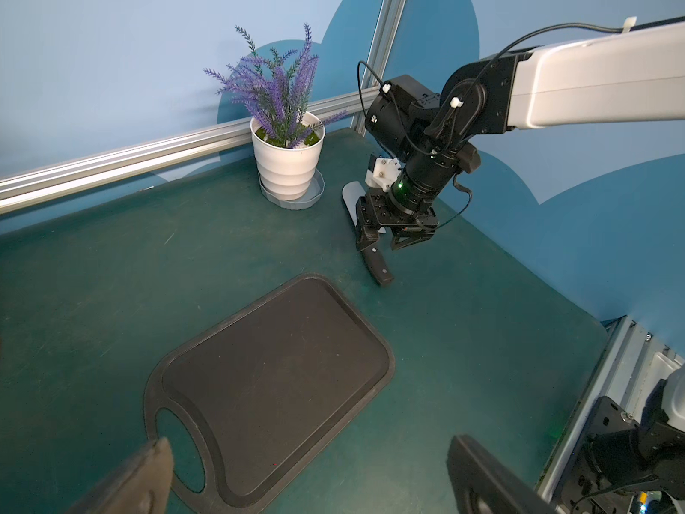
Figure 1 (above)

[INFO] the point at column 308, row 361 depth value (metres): 0.379
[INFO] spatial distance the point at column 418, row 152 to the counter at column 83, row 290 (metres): 0.461
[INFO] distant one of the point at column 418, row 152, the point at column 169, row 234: point at column 169, row 234
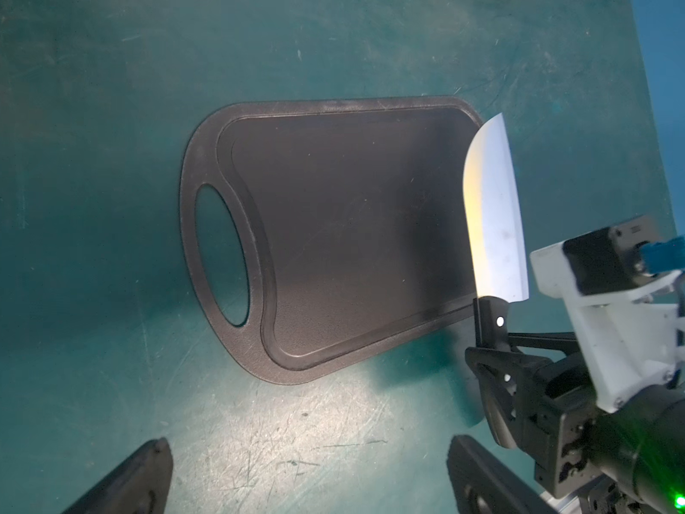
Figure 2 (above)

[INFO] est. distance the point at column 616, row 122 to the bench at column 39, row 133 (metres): 0.618
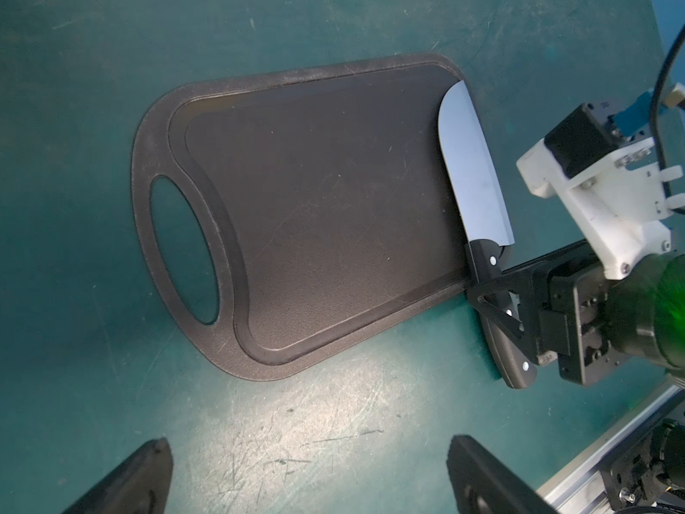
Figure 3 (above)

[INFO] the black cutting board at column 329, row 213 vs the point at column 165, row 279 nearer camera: point at column 165, row 279
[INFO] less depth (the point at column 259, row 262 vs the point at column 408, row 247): point at column 259, row 262
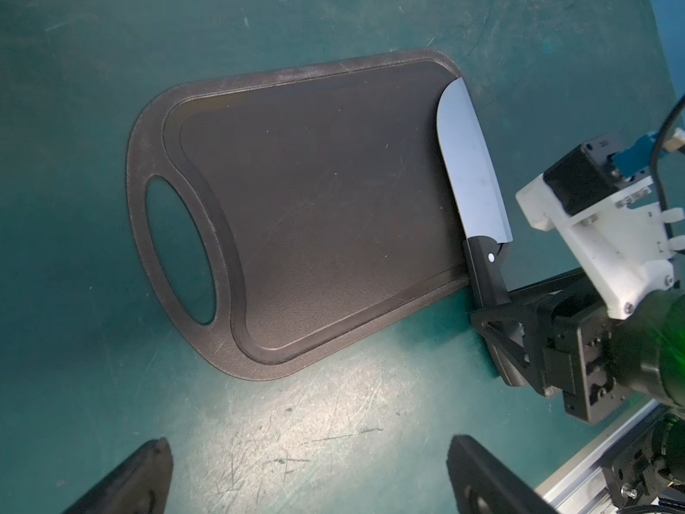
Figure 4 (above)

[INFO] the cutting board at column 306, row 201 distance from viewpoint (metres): 0.219
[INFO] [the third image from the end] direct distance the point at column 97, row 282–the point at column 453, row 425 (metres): 0.310
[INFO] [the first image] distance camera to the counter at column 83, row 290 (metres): 0.351
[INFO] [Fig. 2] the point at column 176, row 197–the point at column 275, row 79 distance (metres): 0.116
